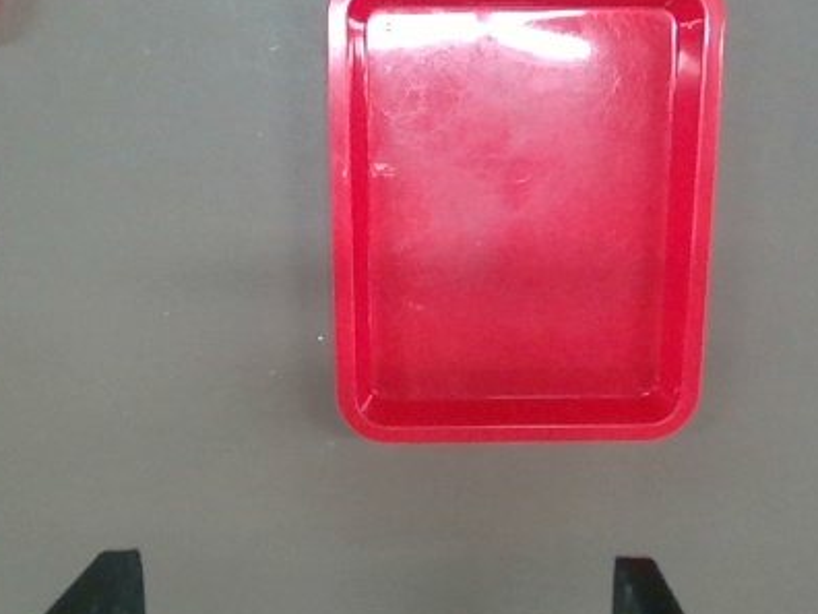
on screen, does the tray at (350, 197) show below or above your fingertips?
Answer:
above
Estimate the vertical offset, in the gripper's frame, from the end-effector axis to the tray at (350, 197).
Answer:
7.3 cm up
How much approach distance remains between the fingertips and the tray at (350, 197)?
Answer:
39.7 cm
